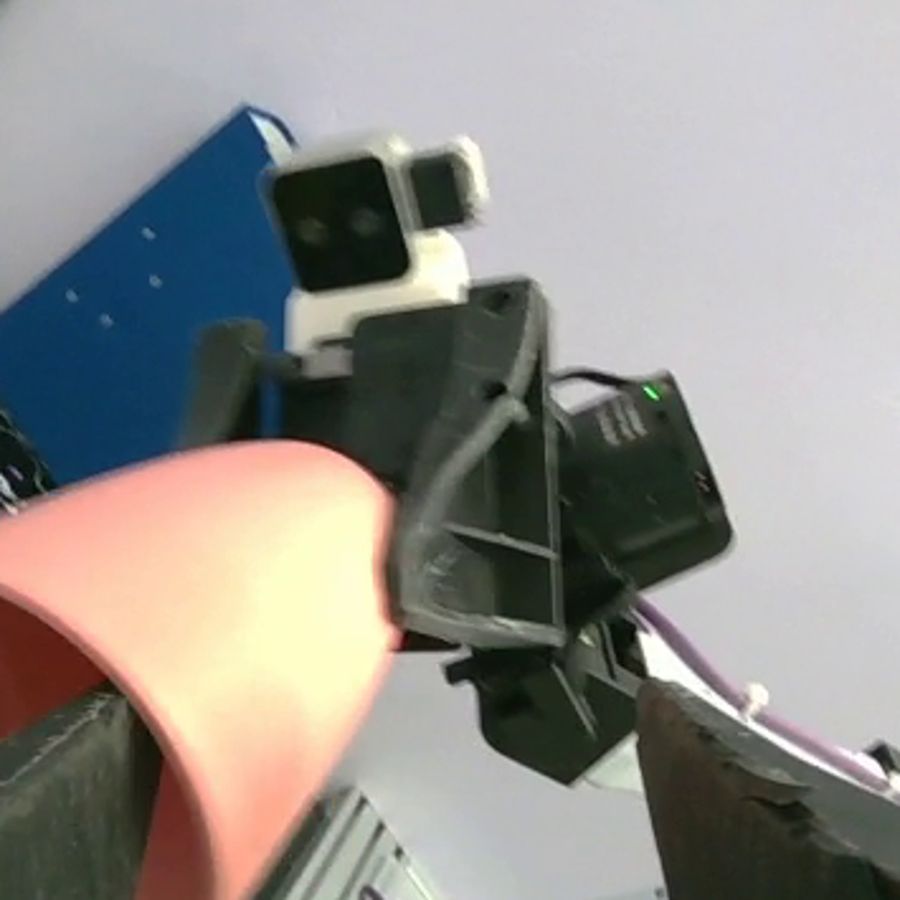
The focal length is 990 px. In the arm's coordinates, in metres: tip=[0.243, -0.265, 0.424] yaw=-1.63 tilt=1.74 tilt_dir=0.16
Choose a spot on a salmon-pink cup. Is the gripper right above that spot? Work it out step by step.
Salmon-pink cup: pixel (201, 579)
Where the gripper would land: (293, 756)
Offset right in the image ≈ -0.028 m
Offset up in the image ≈ 0.015 m
Image right, in the arm's axes = (cos(yaw), sin(yaw)) = (cos(-1.63), sin(-1.63)) = (-0.059, -0.998)
Image up, in the arm's axes = (-sin(yaw), cos(yaw)) = (0.998, -0.059)
Move = offset right · image right + offset up · image up = -0.028 · (-0.059, -0.998) + 0.015 · (0.998, -0.059) = (0.017, 0.027) m
Goal = tip + move = (0.243, -0.265) + (0.017, 0.027) = (0.260, -0.238) m
Distance to move = √(0.017² + 0.027²) = 0.032 m
Lined up (within 0.02 m)? 0.032 ≥ 0.02, so no
